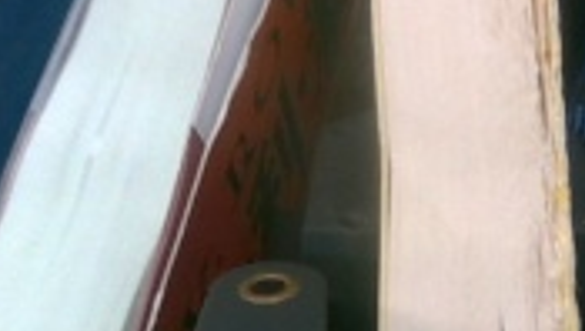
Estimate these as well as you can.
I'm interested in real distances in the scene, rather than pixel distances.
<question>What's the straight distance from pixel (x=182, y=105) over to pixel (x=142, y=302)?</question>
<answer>2.1 cm</answer>
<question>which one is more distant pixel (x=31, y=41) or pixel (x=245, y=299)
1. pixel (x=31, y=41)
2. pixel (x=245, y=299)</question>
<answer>1. pixel (x=31, y=41)</answer>
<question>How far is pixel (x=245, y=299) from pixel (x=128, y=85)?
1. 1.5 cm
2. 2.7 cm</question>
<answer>2. 2.7 cm</answer>
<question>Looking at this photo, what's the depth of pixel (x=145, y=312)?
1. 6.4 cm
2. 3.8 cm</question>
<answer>1. 6.4 cm</answer>
